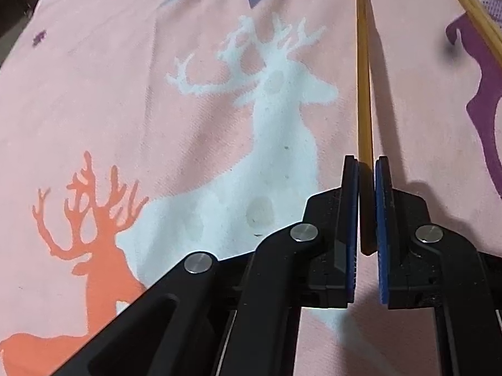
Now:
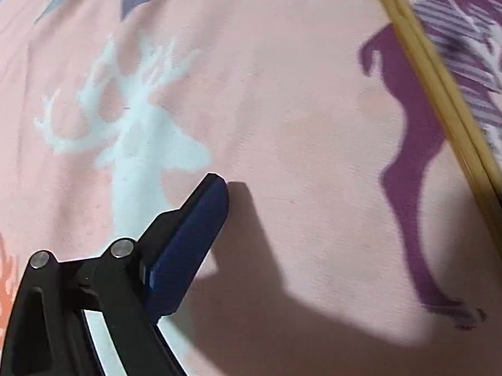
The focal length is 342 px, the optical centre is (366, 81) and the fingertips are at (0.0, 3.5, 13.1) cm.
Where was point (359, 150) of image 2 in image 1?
[449, 90]
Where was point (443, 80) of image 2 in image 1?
out of view
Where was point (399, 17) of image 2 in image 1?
[473, 8]
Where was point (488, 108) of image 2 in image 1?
out of view
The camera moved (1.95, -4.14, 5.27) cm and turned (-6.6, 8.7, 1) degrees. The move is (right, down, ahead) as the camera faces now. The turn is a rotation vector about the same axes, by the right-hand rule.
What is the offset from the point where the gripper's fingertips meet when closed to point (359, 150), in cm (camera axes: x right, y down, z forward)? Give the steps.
In image 1: (449, 90)
Lens distortion: small
With the camera's turn undone = (449, 90) rotated by (6.6, -8.7, -1) degrees = (396, 50)
Disparity in y = 50 - 150 = -100 px
Pixels from centre = 50 - 81 = -31 px
Depth = (focal length × move down - pixels from centre × move ahead) / disparity = (342 × (-4.14) - (-31) × 5.27) / (-100) = (-1415.88 - (-163.37)) / (-100) = -1252.51 / (-100) = 12.5 cm
Right of the camera = (x - centre x) × depth / focal length = (359 - 366) × 12.5 / 342 = -0.3 cm
Down from the camera = (y - centre y) × depth / focal length = (150 - 81) × 12.5 / 342 = 2.5 cm
Offset = (right, down, depth) - fingertips = (-0.3, 2.5, 12.5) - (0.0, 3.5, 13.1) = (-0.3, -1.0, -0.6) cm
Between the fingers? yes
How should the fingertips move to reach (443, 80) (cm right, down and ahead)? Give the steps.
In image 1: out of view, so can't triangulate
Depth by eye ≈ 13.8 cm
Right of the camera = (x - centre x) × depth / focal length = (443 - 366) × 13.8 / 342 = 3.1 cm
Down from the camera = (y - centre y) × depth / focal length = (80 - 81) × 13.8 / 342 = 0.0 cm
Offset = (right, down, depth) - fingertips = (3.1, 0.0, 13.8) - (0.0, 3.5, 13.1) = (3.1, -3.5, 0.7) cm
Between the fingers? no
